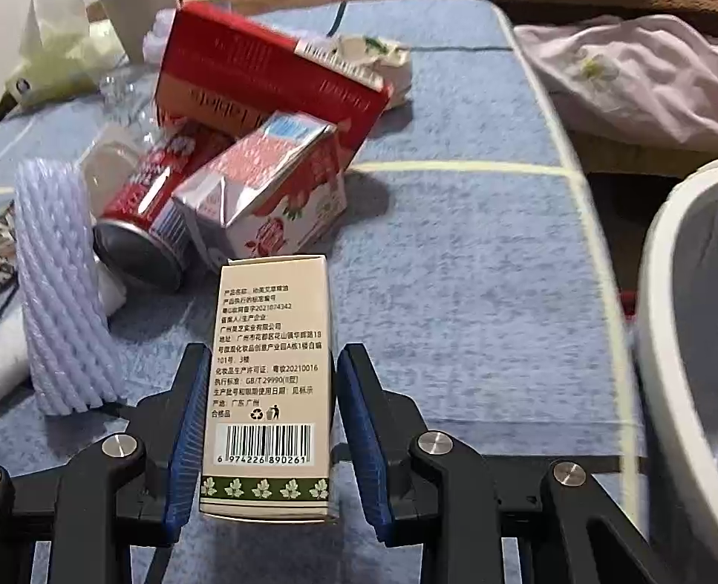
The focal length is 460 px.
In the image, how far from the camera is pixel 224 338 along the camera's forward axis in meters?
0.112

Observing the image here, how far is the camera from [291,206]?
19.3 cm

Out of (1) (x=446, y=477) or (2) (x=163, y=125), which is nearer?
(1) (x=446, y=477)

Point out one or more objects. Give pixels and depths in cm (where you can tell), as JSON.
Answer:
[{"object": "white bin", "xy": [673, 273]}, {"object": "small box", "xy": [269, 385], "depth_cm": 10.5}]

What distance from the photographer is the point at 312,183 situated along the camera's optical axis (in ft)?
0.653

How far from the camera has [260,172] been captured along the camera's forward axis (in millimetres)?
175

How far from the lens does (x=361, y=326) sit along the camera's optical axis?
0.187 m

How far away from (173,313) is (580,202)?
20.7 centimetres

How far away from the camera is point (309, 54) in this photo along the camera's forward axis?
0.189 m

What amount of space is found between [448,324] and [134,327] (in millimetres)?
143

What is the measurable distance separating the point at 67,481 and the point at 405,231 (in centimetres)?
18.0

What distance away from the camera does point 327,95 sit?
0.663ft

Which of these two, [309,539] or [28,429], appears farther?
[28,429]

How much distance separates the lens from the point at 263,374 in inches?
4.19

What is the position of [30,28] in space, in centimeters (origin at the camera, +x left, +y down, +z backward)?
(35.1, -28.9, -34.4)

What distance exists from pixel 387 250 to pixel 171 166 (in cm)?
11.0

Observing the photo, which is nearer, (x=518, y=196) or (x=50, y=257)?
(x=50, y=257)

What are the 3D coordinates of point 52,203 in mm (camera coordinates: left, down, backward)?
(127, -35, -158)
